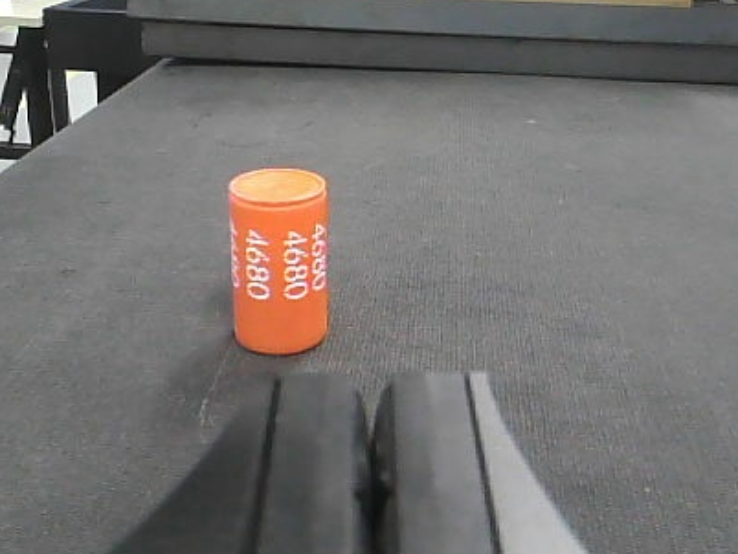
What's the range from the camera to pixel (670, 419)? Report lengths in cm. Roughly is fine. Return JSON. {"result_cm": 41}
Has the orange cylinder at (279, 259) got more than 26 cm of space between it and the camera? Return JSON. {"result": true}
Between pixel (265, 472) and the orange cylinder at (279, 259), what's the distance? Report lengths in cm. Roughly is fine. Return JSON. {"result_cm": 33}
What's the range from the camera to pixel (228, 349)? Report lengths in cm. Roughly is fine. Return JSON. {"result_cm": 44}
